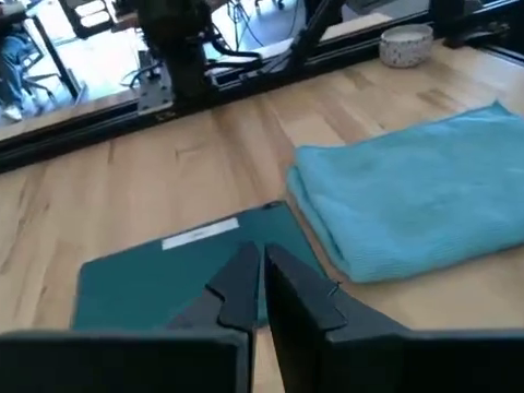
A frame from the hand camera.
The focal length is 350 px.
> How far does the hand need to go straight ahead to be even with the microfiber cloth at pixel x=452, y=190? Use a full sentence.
The along-axis distance from the fingertips to the microfiber cloth works out to 157 millimeters.
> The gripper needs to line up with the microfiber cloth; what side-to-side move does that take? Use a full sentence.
In the left-right direction, the microfiber cloth is displaced from the claw by 158 millimeters right.
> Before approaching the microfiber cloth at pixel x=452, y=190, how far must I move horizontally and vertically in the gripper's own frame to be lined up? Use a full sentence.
In the gripper frame, pointing the fingers straight at the microfiber cloth at pixel x=452, y=190 calls for a shift of 158 millimeters right and 29 millimeters down.
